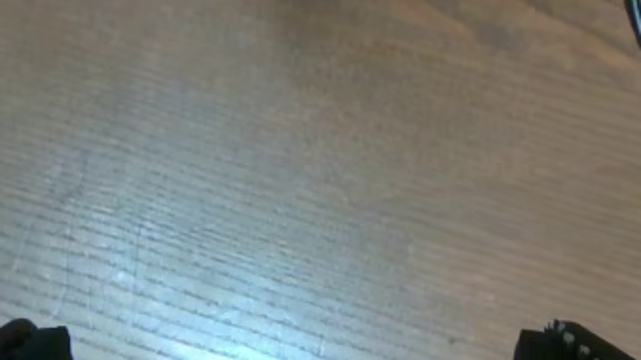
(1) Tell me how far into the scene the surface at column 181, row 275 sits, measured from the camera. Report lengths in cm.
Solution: Maybe 26.5 cm.
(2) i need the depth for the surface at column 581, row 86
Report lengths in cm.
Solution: Around 26.2 cm.
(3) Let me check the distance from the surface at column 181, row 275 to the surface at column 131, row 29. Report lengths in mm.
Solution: 106 mm or so.
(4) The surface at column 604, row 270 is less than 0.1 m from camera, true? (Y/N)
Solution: N
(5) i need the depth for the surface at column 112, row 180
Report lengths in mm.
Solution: Around 256 mm.
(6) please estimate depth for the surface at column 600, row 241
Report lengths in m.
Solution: Roughly 0.275 m from the viewpoint.
